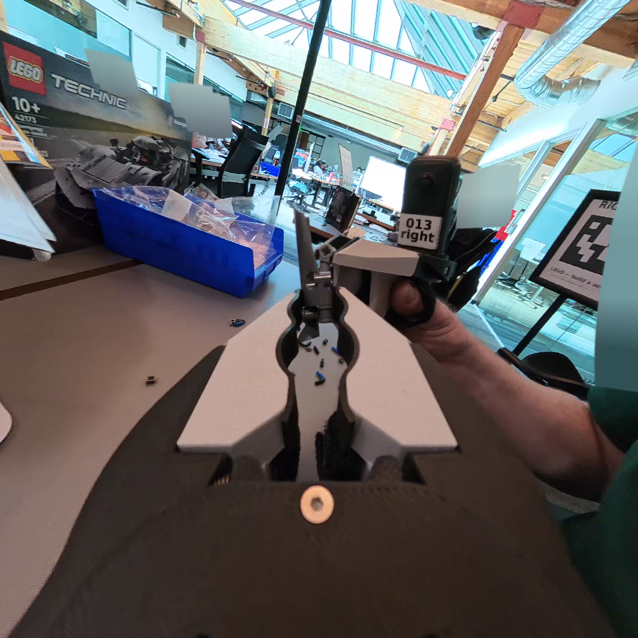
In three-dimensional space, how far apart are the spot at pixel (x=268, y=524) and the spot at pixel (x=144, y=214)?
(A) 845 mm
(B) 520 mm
B
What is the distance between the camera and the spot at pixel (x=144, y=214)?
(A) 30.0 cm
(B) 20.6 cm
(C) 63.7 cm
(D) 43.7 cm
D
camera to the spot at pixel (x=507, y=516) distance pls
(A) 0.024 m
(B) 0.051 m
B
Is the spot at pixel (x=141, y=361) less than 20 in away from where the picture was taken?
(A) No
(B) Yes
B
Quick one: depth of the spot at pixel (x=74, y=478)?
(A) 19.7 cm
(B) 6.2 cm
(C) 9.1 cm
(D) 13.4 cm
A
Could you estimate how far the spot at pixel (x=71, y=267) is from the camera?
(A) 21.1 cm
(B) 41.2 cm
B
